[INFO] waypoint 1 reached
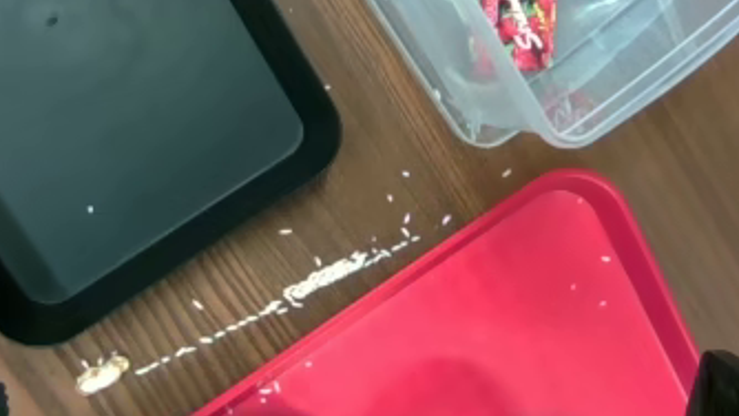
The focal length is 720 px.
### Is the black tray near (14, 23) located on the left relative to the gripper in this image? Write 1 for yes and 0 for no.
1

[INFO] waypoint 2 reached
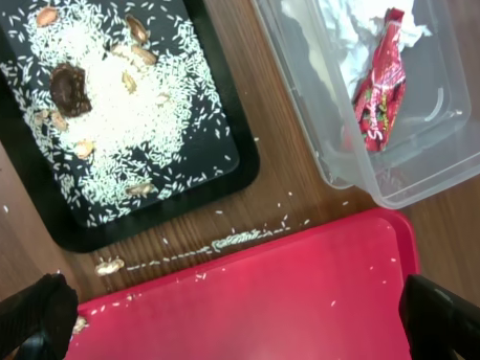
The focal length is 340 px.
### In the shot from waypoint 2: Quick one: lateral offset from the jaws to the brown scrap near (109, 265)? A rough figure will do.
5 in left

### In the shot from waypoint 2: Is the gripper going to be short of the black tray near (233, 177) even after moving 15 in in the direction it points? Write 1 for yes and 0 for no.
0

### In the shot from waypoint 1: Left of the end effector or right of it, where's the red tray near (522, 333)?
Right

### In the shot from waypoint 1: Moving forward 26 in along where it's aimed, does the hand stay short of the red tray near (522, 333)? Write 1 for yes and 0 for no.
0

